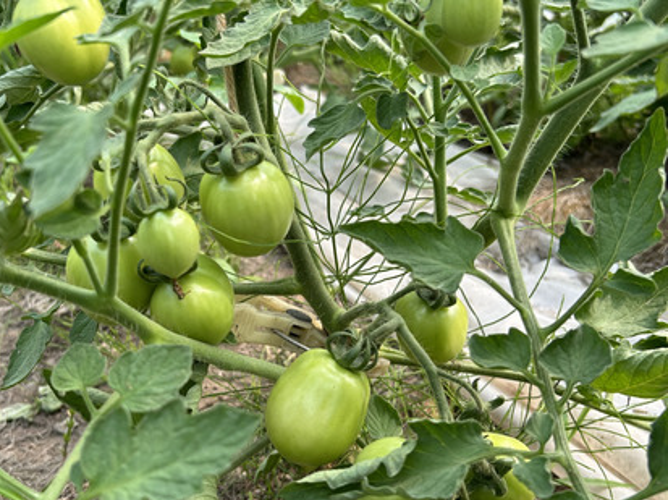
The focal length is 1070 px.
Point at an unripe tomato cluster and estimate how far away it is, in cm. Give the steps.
Location: (177, 246)
Endpoints: (83, 287), (287, 182)
Apparent span = √((287 − 83)² + (287 − 182)²) = 229 px
True span ≈ 13.9 cm
Depth = focal length × true span / apparent span = 1070 × 13.9 / 229 = 64.9 cm
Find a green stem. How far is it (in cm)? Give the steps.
Location: (458, 83)
Endpoints: (385, 5), (505, 154)
Apparent span = √((505 − 385)² + (154 − 5)²) = 191 px
True span ≈ 11.2 cm
Depth = focal length × true span / apparent span = 1070 × 11.2 / 191 = 62.7 cm
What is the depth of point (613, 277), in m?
0.585
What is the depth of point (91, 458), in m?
0.486
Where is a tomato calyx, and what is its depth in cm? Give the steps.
Location: (232, 157)
Endpoints: (201, 165), (262, 149)
Apparent span = √((262 − 201)² + (165 − 149)²) = 63 px
True span ≈ 3.8 cm
Depth = focal length × true span / apparent span = 1070 × 3.8 / 63 = 64.5 cm
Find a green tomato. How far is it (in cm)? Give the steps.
Location: (316, 410)
Endpoints: (295, 461), (335, 361)
Apparent span = √((335 − 295)² + (461 − 361)²) = 108 px
True span ≈ 6.3 cm
Depth = focal length × true span / apparent span = 1070 × 6.3 / 108 = 62.4 cm
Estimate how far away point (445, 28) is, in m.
0.600
